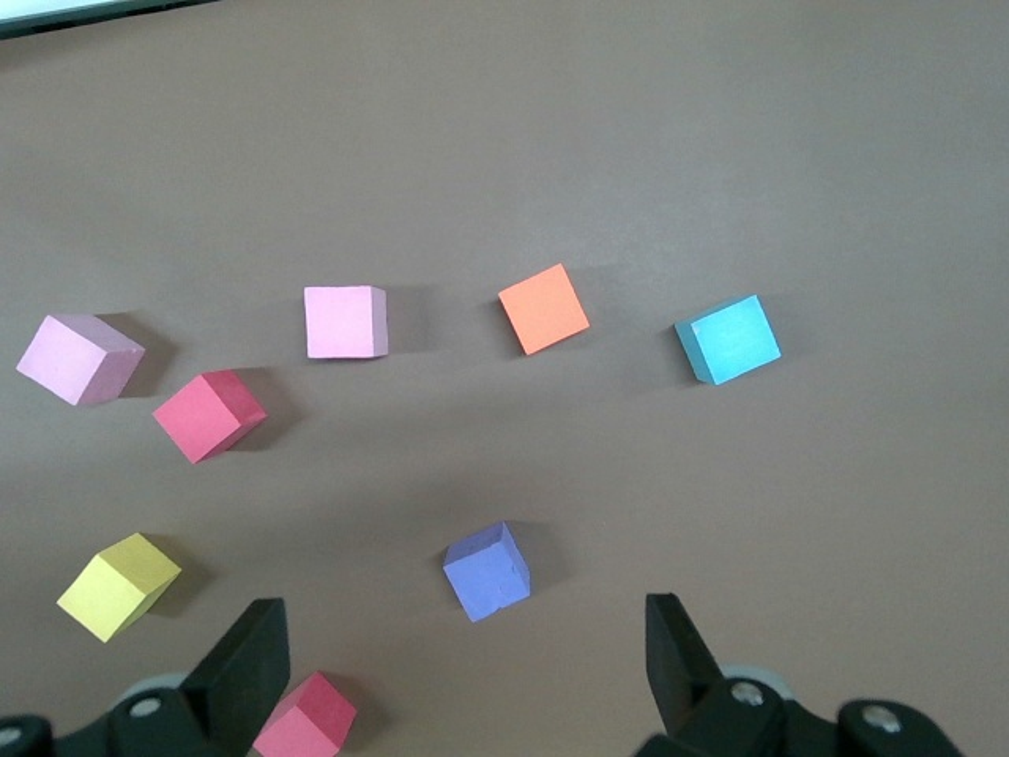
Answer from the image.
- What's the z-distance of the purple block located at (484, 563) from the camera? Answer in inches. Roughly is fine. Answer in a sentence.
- The depth of the purple block located at (484, 563) is 21 inches.
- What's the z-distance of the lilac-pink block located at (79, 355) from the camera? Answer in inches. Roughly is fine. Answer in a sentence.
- The depth of the lilac-pink block located at (79, 355) is 21 inches.
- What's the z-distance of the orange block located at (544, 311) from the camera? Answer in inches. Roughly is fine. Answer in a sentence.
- The depth of the orange block located at (544, 311) is 20 inches.
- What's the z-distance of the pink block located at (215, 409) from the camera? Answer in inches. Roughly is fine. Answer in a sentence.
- The depth of the pink block located at (215, 409) is 21 inches.
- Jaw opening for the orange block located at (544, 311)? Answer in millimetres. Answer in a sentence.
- The estimated width of the orange block located at (544, 311) is 59 millimetres.
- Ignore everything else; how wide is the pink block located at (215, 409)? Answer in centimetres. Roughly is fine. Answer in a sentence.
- The pink block located at (215, 409) has a width of 8 centimetres.
